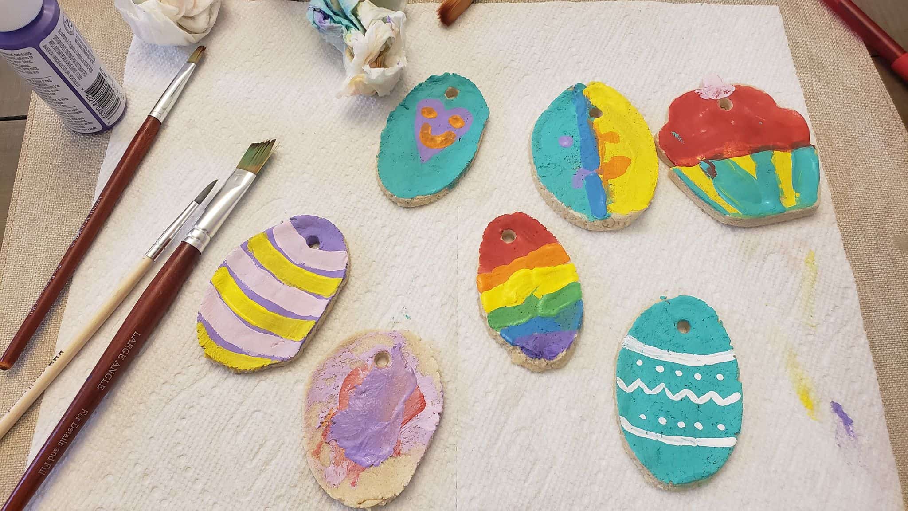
[request] Determine the distance from the spot at pixel <851, 296> to the rainbow striped egg ornament at <528, 292>. No need to be exact.
[reply] 15 cm
[request] what depth is the salt dough egg ornament at <678, 392> at
No need to be exact.
[reply] 31 cm
[request] Measure how far the pink purple and yellow striped egg ornament at <272, 293> and the pink and purple painted egg ornament at <370, 416> are from each other. No need to be exact.
[reply] 7 cm
[request] In the actual world, the spot at pixel <616, 312> is how far from the salt dough egg ornament at <678, 392>? No need to be exact.
[reply] 4 cm
